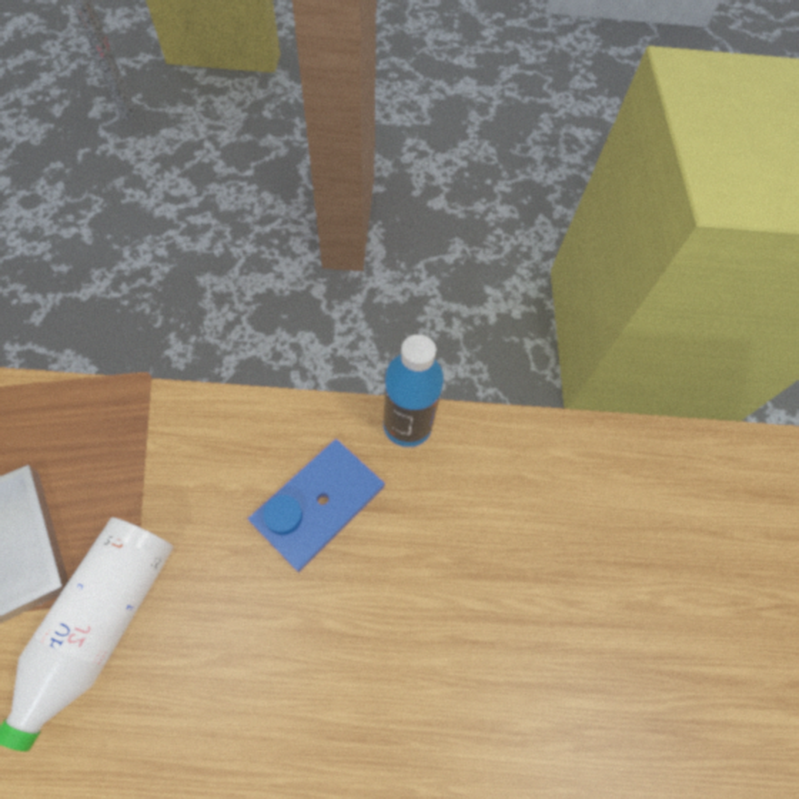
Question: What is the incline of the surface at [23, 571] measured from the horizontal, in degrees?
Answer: 0°

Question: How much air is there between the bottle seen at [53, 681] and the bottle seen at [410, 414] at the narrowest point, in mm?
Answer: 242 millimetres

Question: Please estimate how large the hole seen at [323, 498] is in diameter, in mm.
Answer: 13 millimetres

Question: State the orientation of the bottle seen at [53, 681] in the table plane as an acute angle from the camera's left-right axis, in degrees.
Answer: 69°

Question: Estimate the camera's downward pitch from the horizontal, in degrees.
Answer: 62°

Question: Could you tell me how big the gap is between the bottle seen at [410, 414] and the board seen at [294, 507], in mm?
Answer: 44 millimetres

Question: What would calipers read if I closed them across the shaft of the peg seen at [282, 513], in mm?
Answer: 37 millimetres

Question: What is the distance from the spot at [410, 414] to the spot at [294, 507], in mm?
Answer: 148 millimetres

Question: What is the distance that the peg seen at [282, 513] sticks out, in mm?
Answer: 15 millimetres

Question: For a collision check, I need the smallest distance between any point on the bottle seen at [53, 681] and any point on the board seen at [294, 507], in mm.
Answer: 72 millimetres

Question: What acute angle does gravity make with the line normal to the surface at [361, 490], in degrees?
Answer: 0°

